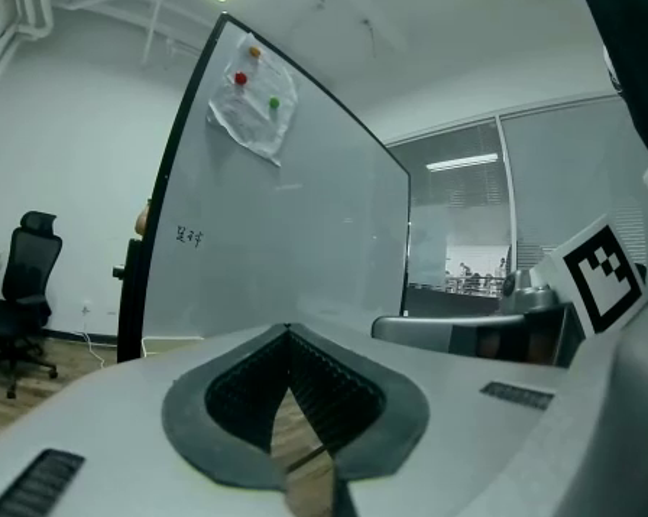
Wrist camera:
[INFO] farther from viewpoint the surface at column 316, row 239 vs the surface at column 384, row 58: The surface at column 384, row 58
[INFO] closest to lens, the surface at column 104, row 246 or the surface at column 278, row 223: The surface at column 278, row 223
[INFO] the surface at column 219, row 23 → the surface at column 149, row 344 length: 69.0 centimetres
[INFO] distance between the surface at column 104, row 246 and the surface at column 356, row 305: 214.0 centimetres
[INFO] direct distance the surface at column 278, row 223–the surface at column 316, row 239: 14.1 centimetres
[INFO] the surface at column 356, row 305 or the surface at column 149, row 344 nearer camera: The surface at column 149, row 344
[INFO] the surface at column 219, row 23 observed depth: 28.4 centimetres
